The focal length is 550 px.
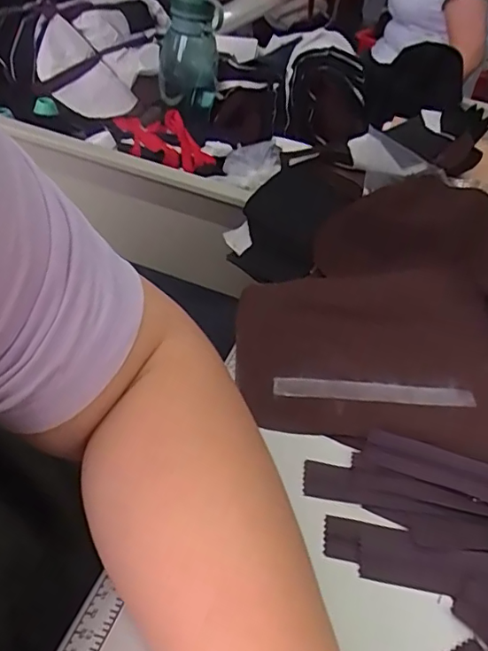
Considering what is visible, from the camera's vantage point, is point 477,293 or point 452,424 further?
point 477,293

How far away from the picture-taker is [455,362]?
423 millimetres

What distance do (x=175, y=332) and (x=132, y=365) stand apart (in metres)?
0.030

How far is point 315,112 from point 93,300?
742 millimetres

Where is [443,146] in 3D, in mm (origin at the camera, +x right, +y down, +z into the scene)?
(238, -214, 654)

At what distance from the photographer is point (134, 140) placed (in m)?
0.742

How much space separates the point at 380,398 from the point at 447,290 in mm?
132

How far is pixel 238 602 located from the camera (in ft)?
0.740

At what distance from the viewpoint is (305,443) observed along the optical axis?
0.365 meters

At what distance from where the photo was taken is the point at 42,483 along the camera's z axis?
1.396 feet

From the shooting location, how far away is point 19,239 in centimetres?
23.5

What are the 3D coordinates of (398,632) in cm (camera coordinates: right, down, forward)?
(7.9, 15.8, 28.4)

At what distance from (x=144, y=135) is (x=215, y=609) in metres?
0.652

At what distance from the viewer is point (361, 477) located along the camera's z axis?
0.348 m

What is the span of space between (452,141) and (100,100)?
0.557m

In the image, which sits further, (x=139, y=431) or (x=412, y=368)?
(x=412, y=368)

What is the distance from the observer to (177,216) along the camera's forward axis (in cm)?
65.9

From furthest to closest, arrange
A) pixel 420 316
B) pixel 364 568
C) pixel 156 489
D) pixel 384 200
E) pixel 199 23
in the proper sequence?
1. pixel 199 23
2. pixel 384 200
3. pixel 420 316
4. pixel 364 568
5. pixel 156 489

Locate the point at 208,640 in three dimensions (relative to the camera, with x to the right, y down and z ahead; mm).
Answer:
(-14, 126, 219)

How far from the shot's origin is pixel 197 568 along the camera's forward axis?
0.773 feet

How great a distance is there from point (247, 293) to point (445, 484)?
22.8 centimetres

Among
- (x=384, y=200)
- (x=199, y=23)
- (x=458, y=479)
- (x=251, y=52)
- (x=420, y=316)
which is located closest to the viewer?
(x=458, y=479)

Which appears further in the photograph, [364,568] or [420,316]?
[420,316]
